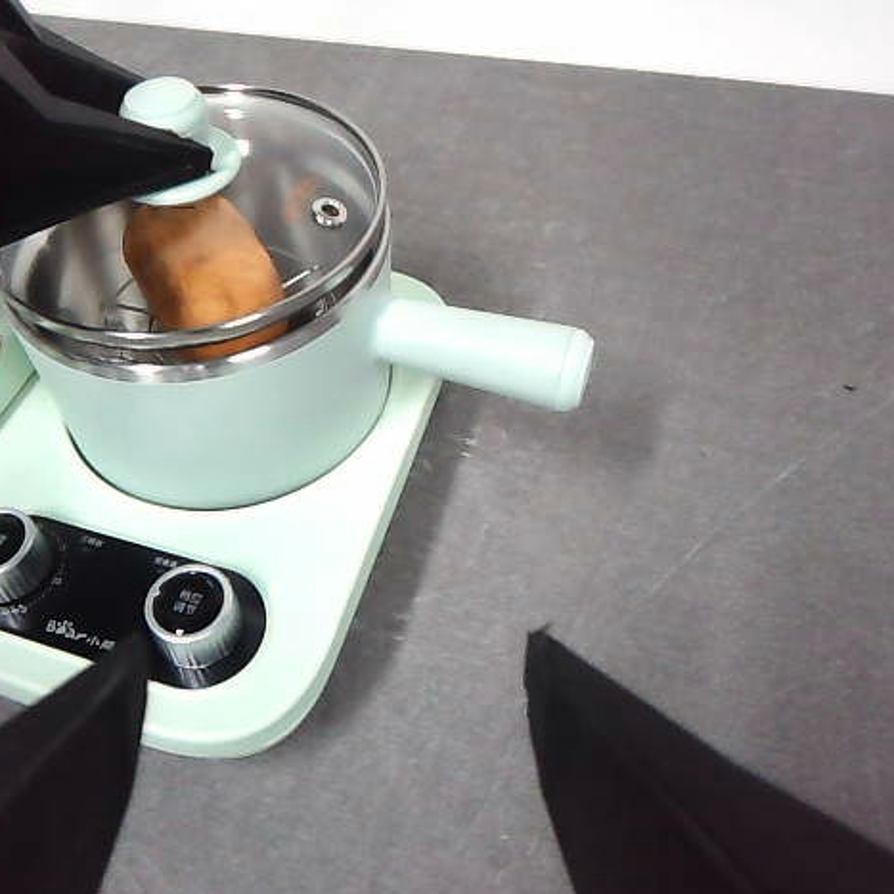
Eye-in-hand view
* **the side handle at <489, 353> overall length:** 8 cm
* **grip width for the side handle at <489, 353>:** 3 cm
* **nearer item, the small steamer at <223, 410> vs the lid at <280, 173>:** the small steamer
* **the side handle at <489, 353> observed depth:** 33 cm
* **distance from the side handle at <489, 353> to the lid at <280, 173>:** 12 cm
